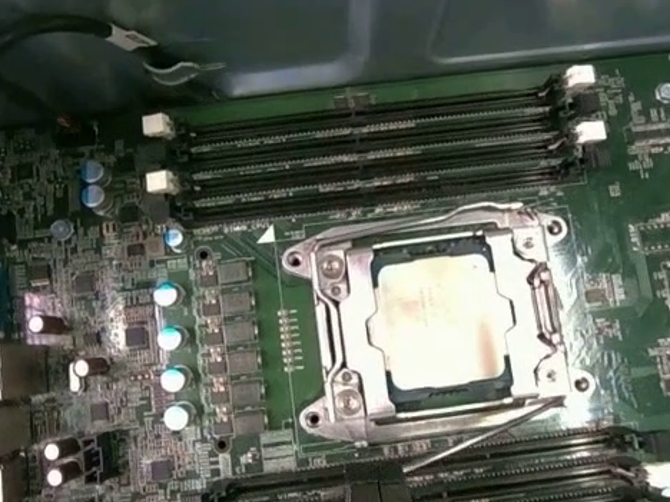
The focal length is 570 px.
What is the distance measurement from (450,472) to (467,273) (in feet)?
0.221

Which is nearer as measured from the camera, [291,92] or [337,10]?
[337,10]

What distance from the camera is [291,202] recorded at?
0.666 ft

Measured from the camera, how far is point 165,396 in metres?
0.194

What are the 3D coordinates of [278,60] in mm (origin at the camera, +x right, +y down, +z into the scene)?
(-19, -66, 198)

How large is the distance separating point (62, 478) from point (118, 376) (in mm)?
36

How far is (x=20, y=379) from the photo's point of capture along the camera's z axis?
7.10 inches

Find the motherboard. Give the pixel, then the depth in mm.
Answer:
(657,215), 206 mm

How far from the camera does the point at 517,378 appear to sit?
0.190 m

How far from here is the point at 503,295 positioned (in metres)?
0.194

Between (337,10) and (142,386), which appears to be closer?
(337,10)

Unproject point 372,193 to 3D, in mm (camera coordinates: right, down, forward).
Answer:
(14, -20, 203)

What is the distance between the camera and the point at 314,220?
0.674 ft

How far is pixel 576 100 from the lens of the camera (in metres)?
0.195

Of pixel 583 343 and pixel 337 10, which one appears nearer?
pixel 337 10

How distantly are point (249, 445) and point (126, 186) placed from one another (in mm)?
102

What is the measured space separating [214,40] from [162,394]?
0.389ft

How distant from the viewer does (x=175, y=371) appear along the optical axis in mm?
188

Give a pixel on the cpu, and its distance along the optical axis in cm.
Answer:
(440, 313), 19.2 cm
